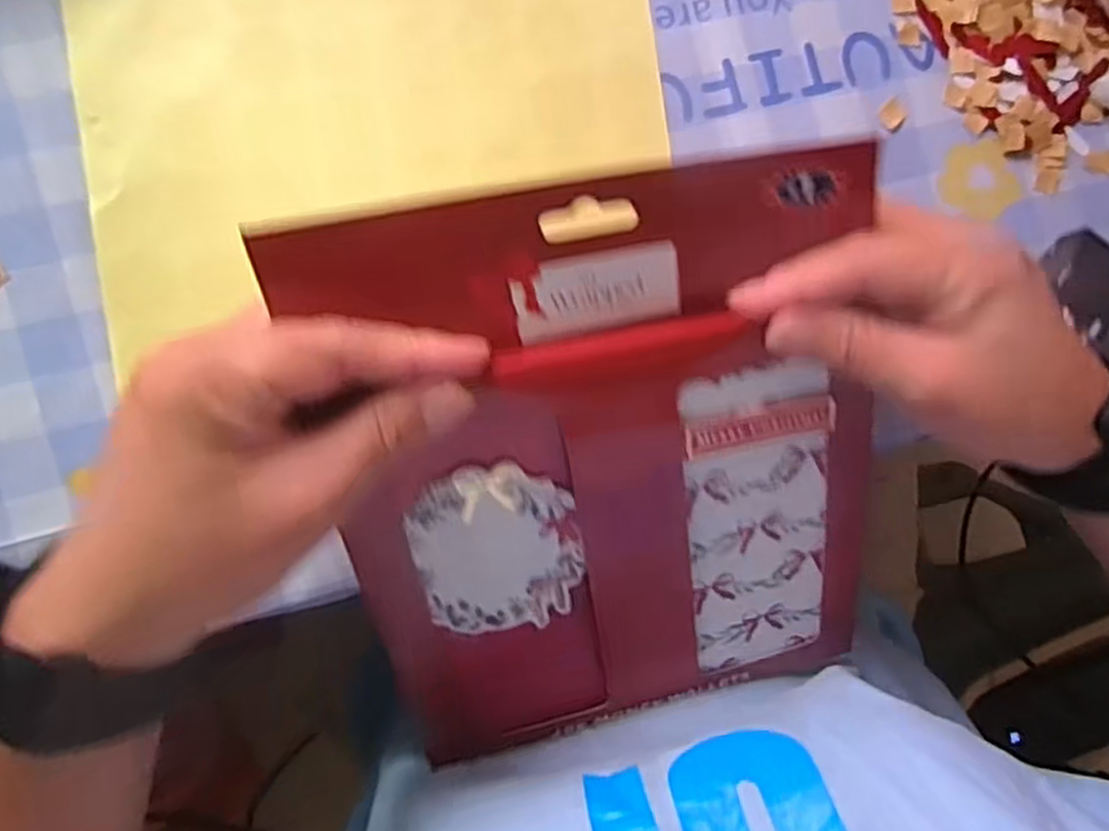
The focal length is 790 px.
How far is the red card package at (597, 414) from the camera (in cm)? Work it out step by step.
Edge pixels: (245, 251), (878, 147)
True span: about 23.6 cm
Span in pixels = sqrt((878 - 245)^2 + (251 - 147)^2) = 641 px
Depth = focal length * true span / span in pixels = 790 * 23.6 / 641 = 29.1 cm
